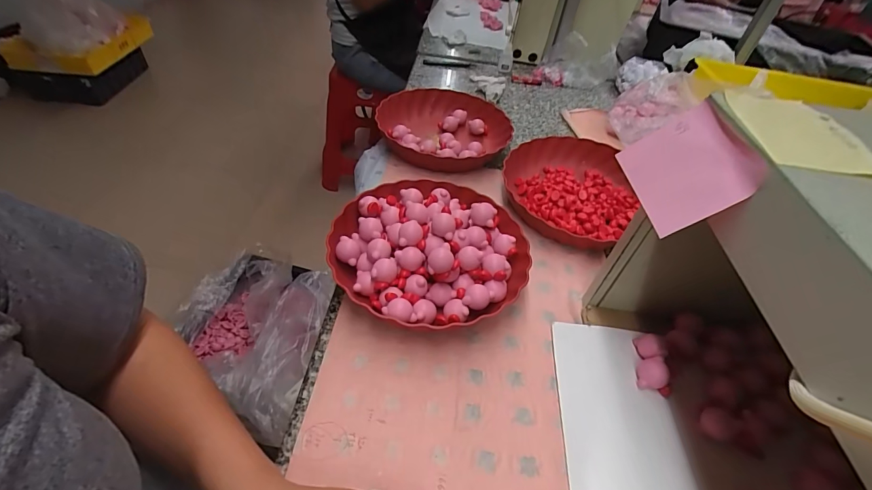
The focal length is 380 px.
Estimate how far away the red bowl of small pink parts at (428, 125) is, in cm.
71.8
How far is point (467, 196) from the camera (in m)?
0.445
